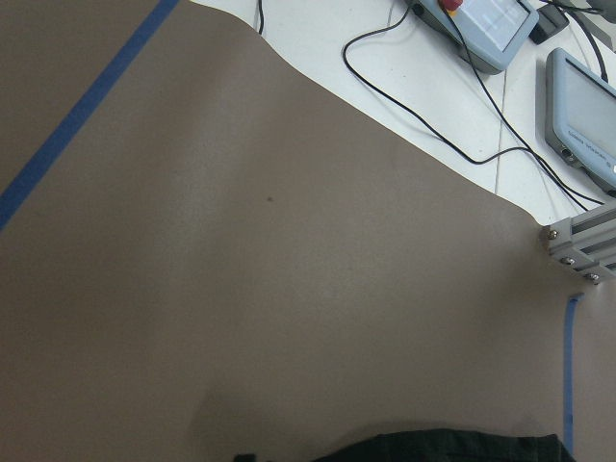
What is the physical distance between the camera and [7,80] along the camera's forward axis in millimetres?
243

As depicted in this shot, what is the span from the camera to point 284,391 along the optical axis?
25.0 cm

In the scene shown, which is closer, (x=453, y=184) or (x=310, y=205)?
(x=310, y=205)

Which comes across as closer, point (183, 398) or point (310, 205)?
point (183, 398)

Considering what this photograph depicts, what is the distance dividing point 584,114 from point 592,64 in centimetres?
23.0

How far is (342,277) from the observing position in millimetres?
295

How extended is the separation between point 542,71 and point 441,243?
574mm

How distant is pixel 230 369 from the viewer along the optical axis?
0.792 ft

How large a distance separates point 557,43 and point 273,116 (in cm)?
74.7

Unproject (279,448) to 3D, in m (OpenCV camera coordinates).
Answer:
(-0.015, 0.114, 0.238)

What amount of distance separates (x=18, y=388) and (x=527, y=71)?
0.80 m

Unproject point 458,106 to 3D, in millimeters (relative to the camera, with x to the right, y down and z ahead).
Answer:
(204, -173, 609)

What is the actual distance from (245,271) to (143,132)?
10.4 cm

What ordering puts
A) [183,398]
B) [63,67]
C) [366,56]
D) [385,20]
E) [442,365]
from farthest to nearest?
[385,20] → [366,56] → [442,365] → [63,67] → [183,398]

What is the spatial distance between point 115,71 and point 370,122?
0.19 metres

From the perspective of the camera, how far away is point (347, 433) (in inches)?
10.14

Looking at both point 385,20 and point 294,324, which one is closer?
point 294,324

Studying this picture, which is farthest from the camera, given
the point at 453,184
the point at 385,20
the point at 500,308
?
the point at 385,20

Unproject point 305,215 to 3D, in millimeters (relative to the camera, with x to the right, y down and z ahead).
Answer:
(-2, -12, 300)

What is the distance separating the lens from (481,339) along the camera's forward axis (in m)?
0.33

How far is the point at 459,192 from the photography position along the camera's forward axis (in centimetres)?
37.9

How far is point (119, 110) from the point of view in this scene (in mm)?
267

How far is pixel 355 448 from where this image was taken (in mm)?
257
